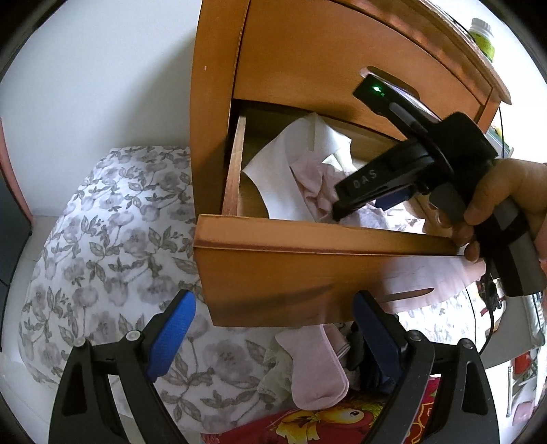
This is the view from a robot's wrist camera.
Say which is nearer to the lens: the pink sock at (315, 369) or the wooden cabinet at (308, 58). The wooden cabinet.
Tell me the distance from the viewpoint to the flowery bed cover at (109, 246). Measure in inches. No need to be exact. Approximately 13 inches.
The surface at (359, 274) closer than 2 inches to the lens? (Y/N) N.
Identify whichever of the surface at (430, 211) and the surface at (247, 263) lies farther from the camera. The surface at (430, 211).
Compare the depth of the surface at (234, 272) and the surface at (279, 153); which is closer to the camera? The surface at (234, 272).
